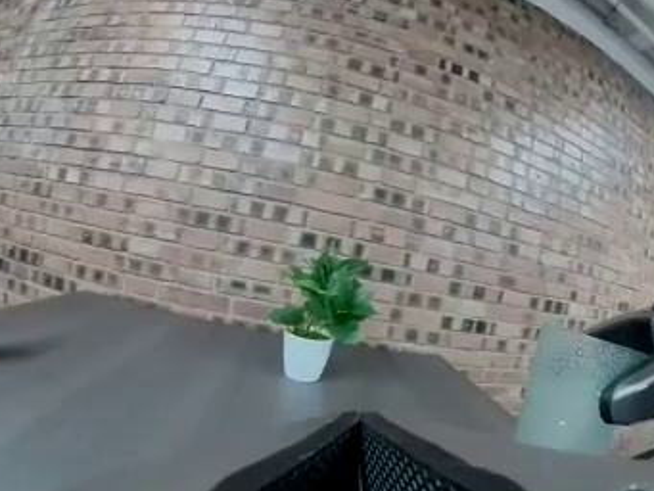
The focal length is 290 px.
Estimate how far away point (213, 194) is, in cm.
78.4
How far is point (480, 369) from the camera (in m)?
0.99
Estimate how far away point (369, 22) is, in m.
0.84
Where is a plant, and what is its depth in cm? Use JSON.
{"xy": [336, 303], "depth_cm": 54.1}
